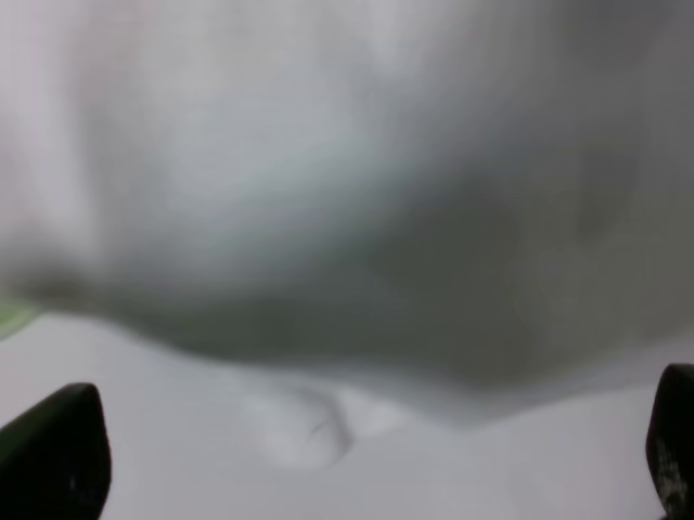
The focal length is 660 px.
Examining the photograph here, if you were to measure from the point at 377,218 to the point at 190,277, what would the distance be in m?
0.048

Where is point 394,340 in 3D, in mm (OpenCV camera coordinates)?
(12, 22, 184)

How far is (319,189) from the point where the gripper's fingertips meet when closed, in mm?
56

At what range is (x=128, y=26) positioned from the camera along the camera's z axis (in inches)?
4.95

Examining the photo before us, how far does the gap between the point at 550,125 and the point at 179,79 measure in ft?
0.269

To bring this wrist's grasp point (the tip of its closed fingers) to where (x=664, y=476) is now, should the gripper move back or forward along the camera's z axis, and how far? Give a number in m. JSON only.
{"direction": "back", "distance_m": 0.030}

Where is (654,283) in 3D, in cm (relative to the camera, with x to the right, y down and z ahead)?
(8.4, 0.5, 18.5)

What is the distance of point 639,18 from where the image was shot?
0.139 m

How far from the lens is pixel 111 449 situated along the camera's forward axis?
9.7 cm

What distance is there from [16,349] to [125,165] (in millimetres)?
60

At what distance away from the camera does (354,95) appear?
14.0cm

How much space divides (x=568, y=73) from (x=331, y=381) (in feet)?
0.339

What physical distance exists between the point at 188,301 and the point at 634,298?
0.123 metres

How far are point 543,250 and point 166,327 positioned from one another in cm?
9.9

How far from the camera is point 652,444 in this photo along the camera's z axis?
99 millimetres

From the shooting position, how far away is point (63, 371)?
0.563 feet

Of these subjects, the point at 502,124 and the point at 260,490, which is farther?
the point at 260,490

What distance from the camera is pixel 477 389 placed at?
0.662 ft

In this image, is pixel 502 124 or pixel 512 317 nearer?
pixel 502 124

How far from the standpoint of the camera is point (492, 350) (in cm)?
19.2

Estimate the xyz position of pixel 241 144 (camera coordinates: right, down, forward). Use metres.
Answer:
(-0.024, -0.026, 0.143)

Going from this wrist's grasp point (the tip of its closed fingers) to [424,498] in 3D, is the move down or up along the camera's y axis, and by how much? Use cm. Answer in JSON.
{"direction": "down", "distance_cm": 5.3}

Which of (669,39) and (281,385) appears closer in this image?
(669,39)

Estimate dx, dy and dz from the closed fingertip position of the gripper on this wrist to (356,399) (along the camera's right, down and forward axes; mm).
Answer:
(-2, 10, 72)

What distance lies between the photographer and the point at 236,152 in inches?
5.66
